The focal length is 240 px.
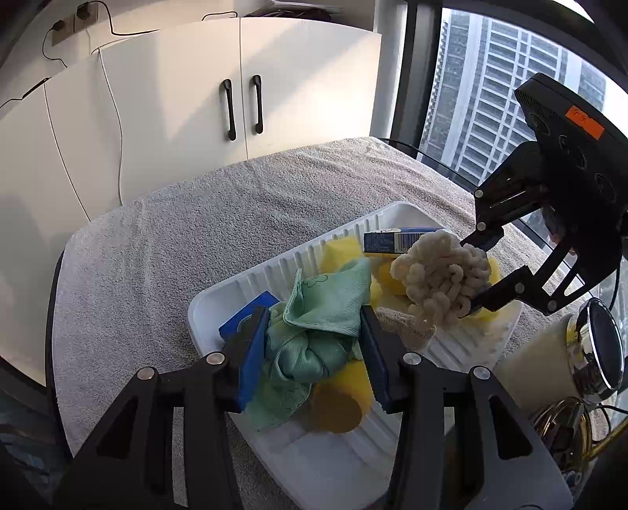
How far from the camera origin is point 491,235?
13.7cm

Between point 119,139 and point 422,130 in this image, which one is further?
point 422,130

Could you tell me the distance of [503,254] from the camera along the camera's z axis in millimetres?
269

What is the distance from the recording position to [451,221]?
12.31 inches

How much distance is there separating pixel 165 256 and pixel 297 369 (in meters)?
0.225

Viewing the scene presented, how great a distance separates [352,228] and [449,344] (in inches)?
5.86

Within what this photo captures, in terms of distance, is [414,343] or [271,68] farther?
[271,68]

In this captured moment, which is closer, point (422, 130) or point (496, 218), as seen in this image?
point (496, 218)

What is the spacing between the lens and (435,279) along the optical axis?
0.142 meters

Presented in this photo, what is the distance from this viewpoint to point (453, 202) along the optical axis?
0.348 meters

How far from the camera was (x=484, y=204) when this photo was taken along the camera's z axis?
14.7 cm

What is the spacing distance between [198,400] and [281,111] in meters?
0.535

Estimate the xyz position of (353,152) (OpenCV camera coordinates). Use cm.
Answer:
(8.2, -19.6, 45.1)

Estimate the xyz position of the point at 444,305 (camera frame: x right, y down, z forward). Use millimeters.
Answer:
(85, 35, 137)

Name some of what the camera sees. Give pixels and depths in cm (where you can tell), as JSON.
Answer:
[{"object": "window", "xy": [491, 98]}, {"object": "grey towel", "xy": [196, 220], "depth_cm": 28.9}, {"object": "green cloth", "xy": [314, 314], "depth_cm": 10.2}, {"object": "white ribbed tray", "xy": [243, 286], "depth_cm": 19.5}]

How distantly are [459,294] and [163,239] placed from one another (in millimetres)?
312

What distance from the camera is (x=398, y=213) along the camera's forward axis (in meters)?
0.281

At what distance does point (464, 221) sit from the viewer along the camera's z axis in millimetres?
312
